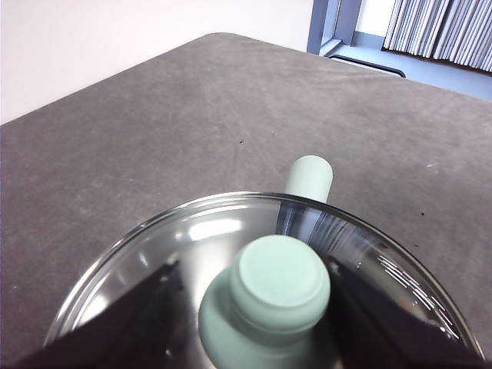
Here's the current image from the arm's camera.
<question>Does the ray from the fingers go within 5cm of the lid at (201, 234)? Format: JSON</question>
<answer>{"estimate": true}</answer>
